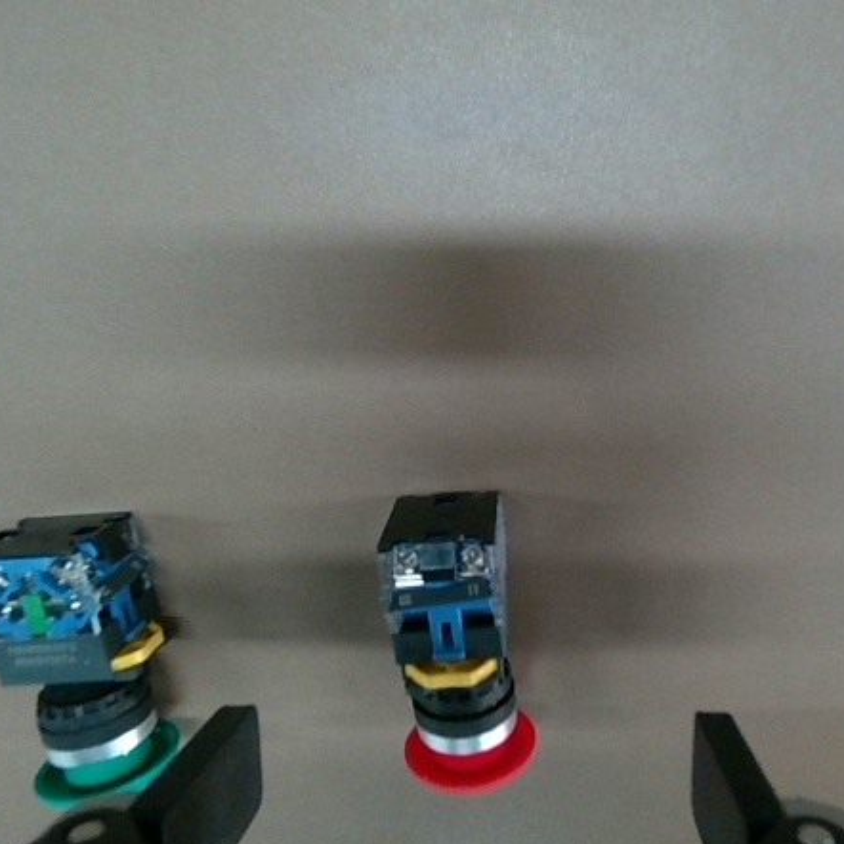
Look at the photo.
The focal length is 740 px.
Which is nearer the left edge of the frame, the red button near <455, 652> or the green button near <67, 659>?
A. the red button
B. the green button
B

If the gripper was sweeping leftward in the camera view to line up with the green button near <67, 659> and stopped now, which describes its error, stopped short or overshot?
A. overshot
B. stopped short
B

